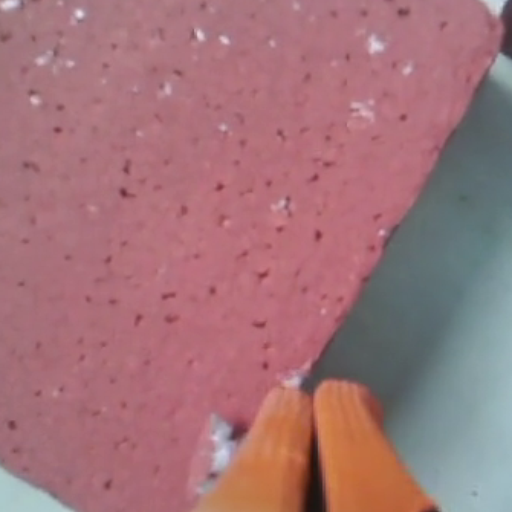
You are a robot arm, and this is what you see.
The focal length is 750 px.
Prompt: Q: lateral offset of the loose brick at 110,182 from the end effector's fingertips. In centimetres, please.
Response: 3.7 cm to the left

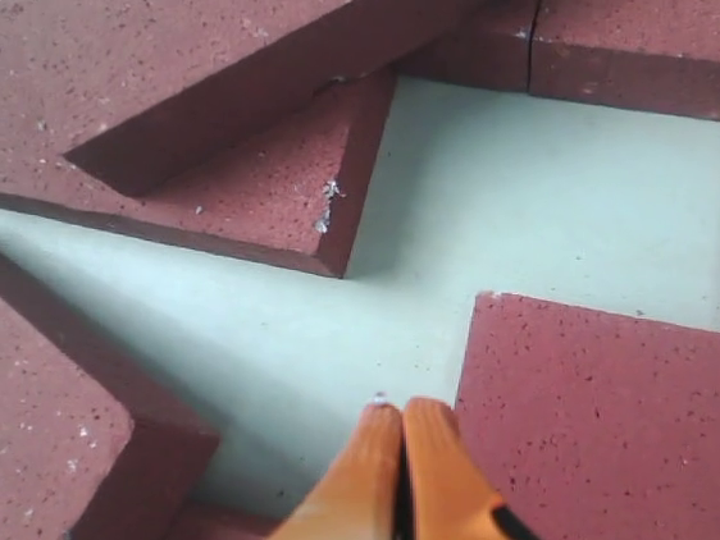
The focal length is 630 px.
Prompt: Q: lateral offset of the brick at 641,435 from the end effector's fingertips. In centimetres, please.
Response: 9.3 cm to the right

